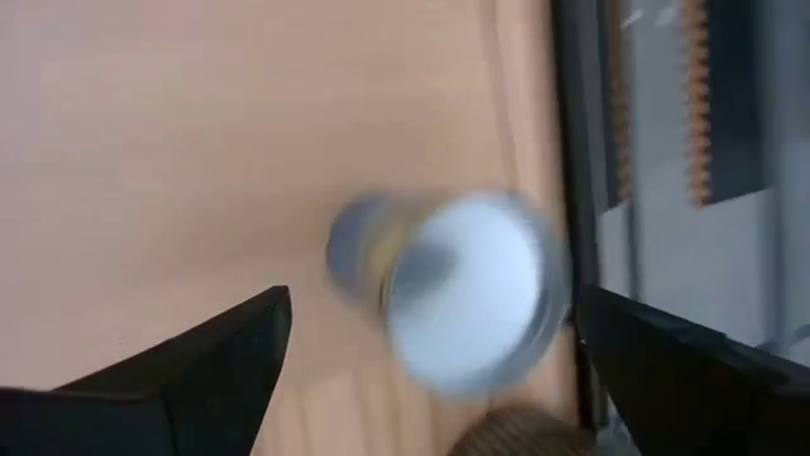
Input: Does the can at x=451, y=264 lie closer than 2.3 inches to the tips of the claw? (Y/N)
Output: Y
